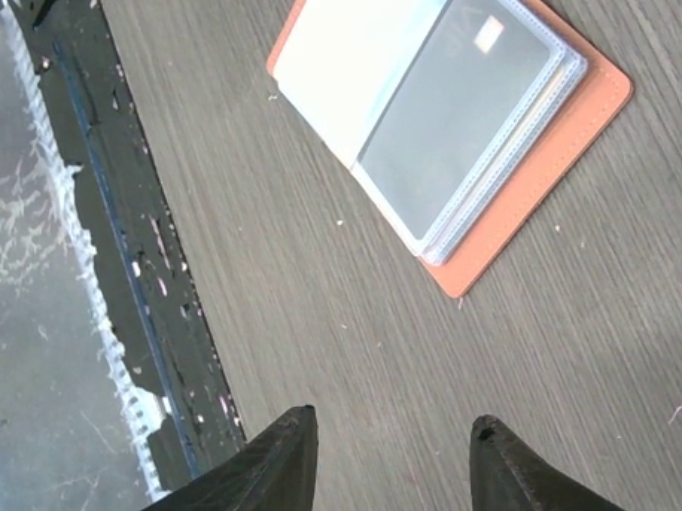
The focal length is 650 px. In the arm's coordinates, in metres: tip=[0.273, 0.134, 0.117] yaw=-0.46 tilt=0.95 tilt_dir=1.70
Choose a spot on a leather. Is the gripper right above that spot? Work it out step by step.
Leather: at (606, 88)
Going straight down, the gripper lands at: (580, 368)
Offset right in the image ≈ 0.008 m
Offset up in the image ≈ 0.097 m
Image right, in the arm's axes = (cos(yaw), sin(yaw)) = (cos(-0.46), sin(-0.46)) = (0.896, -0.444)
Image up, in the arm's axes = (-sin(yaw), cos(yaw)) = (0.444, 0.896)
Move = offset right × image right + offset up × image up = 0.008 × (0.896, -0.444) + 0.097 × (0.444, 0.896) = (0.050, 0.083) m
Target = tip + move = (0.273, 0.134) + (0.050, 0.083) = (0.323, 0.217) m
Length of the move = √(0.050² + 0.083²) = 0.097 m
Lined up (within 0.02 m)? 0.097 ≥ 0.02, so no
